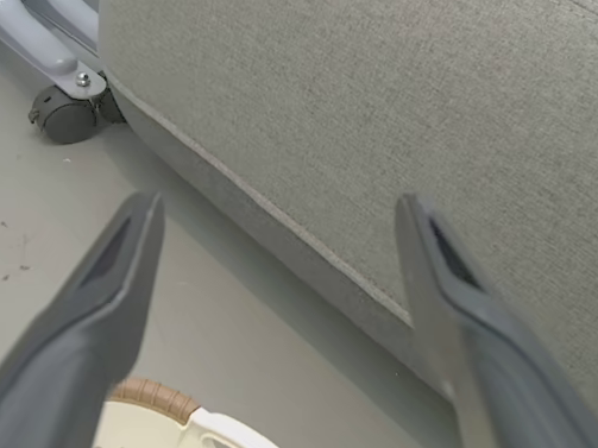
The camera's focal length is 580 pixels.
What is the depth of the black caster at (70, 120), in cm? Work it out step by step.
Actual size ≈ 6.5 cm
Edges: (32, 105), (95, 131)
Size in pixels = √((95 − 32)² + (131 − 105)²) = 68 px
Distance from the camera = focal length × actual size / size in pixels = 580 × 6.5 / 68 = 55.4 cm
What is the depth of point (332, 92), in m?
0.348
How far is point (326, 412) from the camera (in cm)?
44.5
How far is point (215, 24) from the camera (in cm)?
39.4
